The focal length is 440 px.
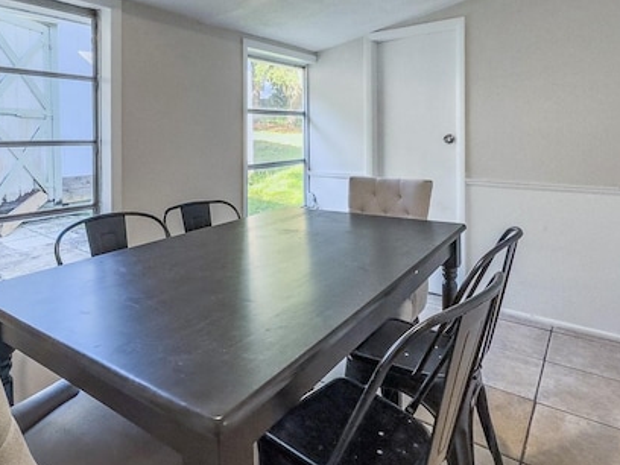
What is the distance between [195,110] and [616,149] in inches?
102

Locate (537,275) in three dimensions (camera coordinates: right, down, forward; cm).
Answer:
(150, 26, 315)

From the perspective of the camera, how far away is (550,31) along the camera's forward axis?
2.86 meters

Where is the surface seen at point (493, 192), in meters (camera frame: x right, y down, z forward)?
(1.28, -0.31, 3.24)

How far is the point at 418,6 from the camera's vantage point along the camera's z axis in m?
3.09

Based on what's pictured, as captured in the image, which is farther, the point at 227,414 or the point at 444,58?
the point at 444,58

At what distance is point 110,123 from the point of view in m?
2.20

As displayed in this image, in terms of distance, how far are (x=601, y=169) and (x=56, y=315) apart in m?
3.06

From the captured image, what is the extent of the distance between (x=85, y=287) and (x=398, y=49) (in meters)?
3.13

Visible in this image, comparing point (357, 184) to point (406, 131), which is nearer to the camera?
point (357, 184)

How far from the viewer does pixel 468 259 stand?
3451 mm

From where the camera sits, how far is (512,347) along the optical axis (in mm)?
2820

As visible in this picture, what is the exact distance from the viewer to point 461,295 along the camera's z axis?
4.73 ft

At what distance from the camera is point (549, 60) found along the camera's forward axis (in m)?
2.90

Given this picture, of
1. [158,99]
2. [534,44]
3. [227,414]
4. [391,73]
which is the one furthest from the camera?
[391,73]

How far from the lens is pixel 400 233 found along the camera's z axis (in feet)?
6.30

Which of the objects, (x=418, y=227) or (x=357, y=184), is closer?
(x=418, y=227)

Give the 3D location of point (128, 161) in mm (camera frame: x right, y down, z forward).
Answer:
(-1003, -393, 2317)

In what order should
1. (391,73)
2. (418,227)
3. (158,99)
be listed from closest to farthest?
(418,227), (158,99), (391,73)

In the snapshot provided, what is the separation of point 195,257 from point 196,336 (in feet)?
2.04

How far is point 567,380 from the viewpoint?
2.46m

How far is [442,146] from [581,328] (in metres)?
1.49

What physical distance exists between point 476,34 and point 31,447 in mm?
3361
